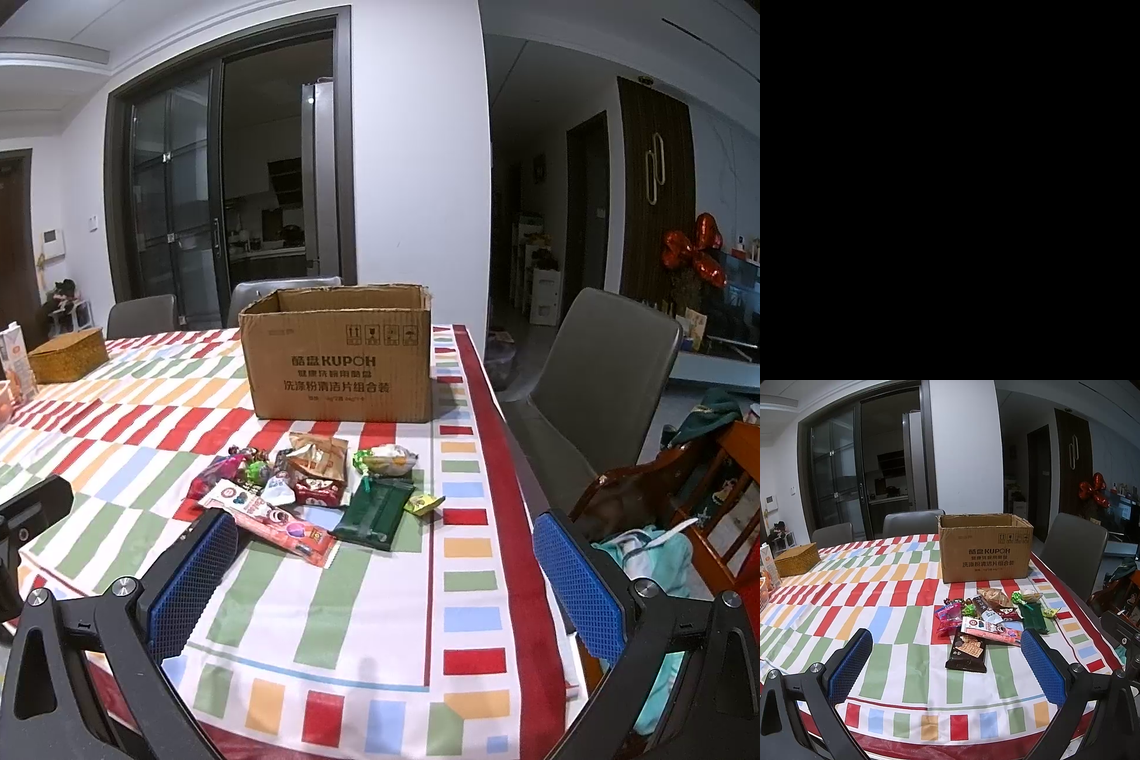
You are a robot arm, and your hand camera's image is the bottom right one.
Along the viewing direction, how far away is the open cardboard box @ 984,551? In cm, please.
42.7 cm.
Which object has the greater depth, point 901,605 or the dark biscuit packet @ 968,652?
Point 901,605.
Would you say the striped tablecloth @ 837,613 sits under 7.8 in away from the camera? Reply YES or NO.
NO.
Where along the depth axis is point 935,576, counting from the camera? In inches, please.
20.0 in.
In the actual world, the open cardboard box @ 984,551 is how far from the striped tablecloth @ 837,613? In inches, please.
15.6 in.
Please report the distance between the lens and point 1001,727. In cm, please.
15.2 cm.
